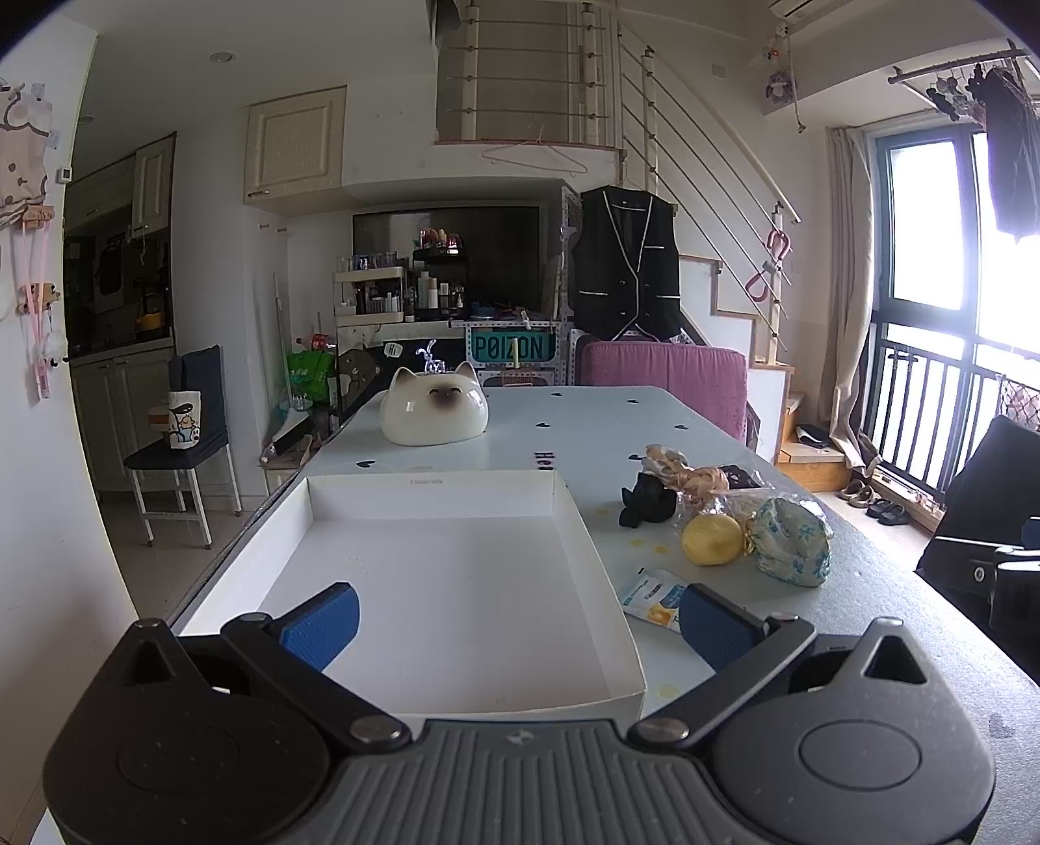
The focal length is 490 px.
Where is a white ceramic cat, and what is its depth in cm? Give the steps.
Pixel: (428, 409)
Edges: (380, 409), (486, 400)
Span in pixels = sqrt((486 - 380)^2 + (409 - 400)^2) = 106 px
Real span: about 16.9 cm
Depth = focal length * real span / span in pixels = 490 * 16.9 / 106 = 78.1 cm
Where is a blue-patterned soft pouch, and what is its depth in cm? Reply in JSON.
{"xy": [788, 538], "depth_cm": 37.2}
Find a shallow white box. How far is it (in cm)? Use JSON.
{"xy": [493, 614], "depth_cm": 35.2}
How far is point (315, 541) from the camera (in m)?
0.449
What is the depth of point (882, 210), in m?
1.949
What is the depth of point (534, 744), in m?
0.057
